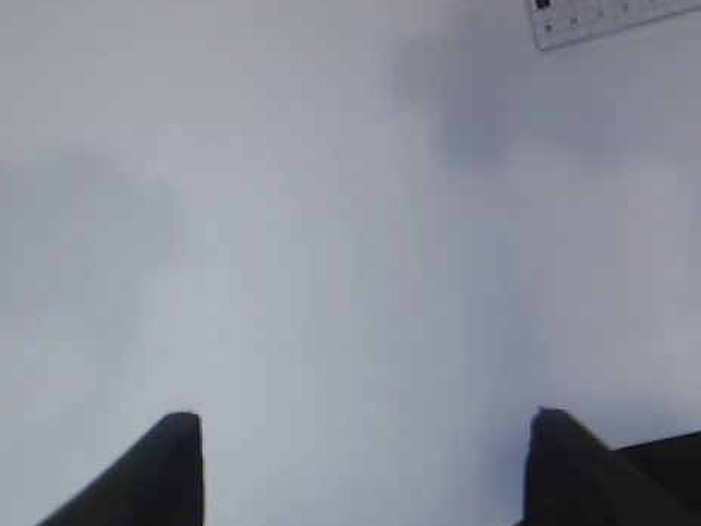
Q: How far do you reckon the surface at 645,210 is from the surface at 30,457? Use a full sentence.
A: From the surface at 645,210 to the surface at 30,457 it is 271 mm.
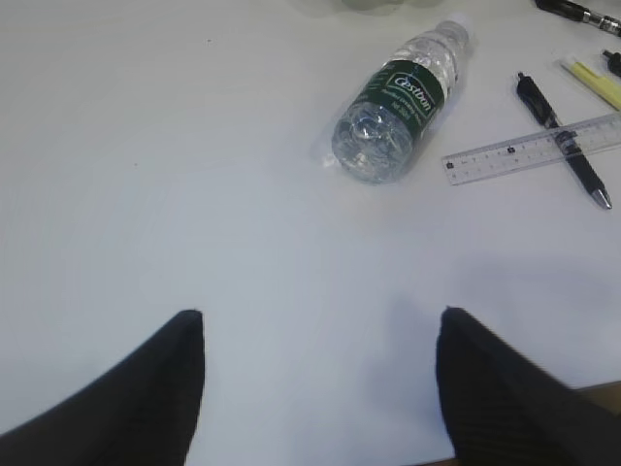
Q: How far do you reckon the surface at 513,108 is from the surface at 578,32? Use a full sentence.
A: From the surface at 513,108 to the surface at 578,32 it is 123 mm.
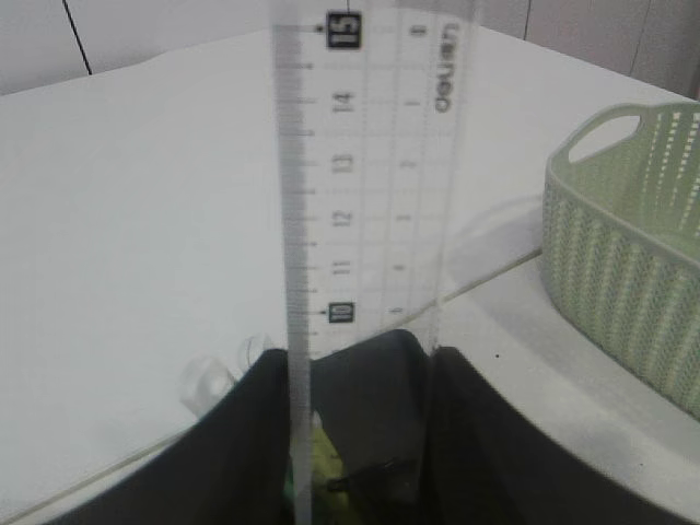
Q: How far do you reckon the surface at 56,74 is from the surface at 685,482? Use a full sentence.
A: From the surface at 56,74 to the surface at 685,482 it is 746 mm.
